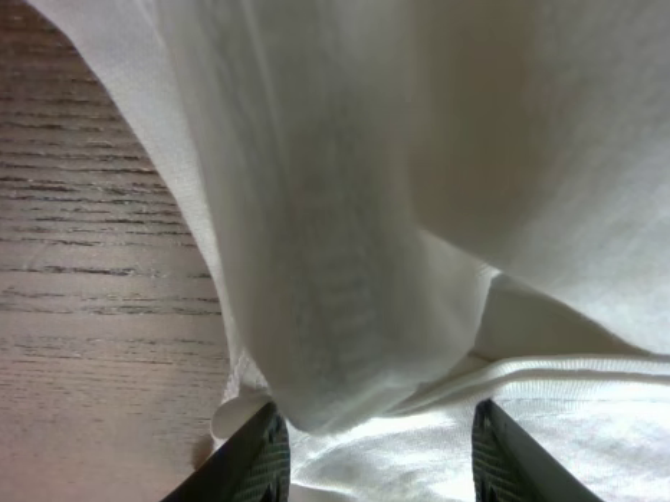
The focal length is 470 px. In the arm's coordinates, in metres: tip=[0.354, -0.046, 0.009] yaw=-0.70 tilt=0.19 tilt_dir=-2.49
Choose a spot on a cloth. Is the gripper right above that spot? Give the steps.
Cloth: at (406, 148)
Going straight down, the gripper lands at: (384, 364)
Error right in the picture ≈ 0.003 m
Error up in the picture ≈ 0.054 m
Picture right, in the arm's axes = (cos(yaw), sin(yaw)) = (cos(-0.70), sin(-0.70)) = (0.765, -0.644)
Picture up, in the arm's axes = (-sin(yaw), cos(yaw)) = (0.644, 0.765)
Move = error right × picture right + error up × picture up = 0.003 × (0.765, -0.644) + 0.054 × (0.644, 0.765) = (0.037, 0.039) m
New position = tip + move = (0.354, -0.046) + (0.037, 0.039) = (0.391, -0.007) m
Distance to move = √(0.037² + 0.039²) = 0.054 m
Lined up (within 0.02 m)? 0.054 ≥ 0.02, so no
